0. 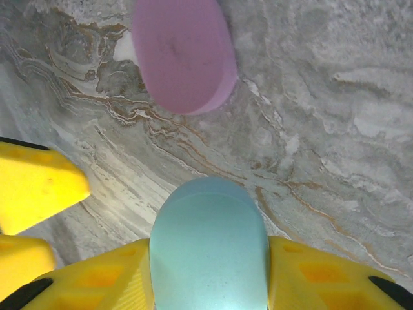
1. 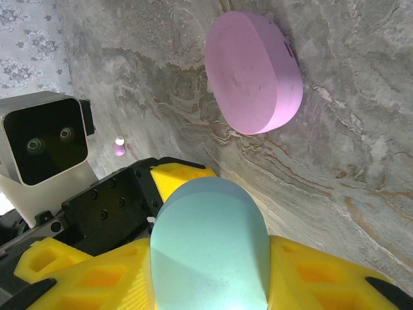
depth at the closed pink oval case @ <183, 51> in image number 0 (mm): 101
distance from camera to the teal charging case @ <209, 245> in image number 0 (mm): 88
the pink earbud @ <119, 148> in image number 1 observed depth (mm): 354
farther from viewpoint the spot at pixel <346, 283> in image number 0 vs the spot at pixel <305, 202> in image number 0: spot at pixel <305, 202> in image number 0
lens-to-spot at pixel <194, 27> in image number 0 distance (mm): 98
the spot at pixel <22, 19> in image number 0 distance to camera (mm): 175
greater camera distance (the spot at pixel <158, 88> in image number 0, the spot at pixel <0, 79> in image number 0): spot at pixel <0, 79> in image number 0
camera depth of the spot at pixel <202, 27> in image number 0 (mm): 97
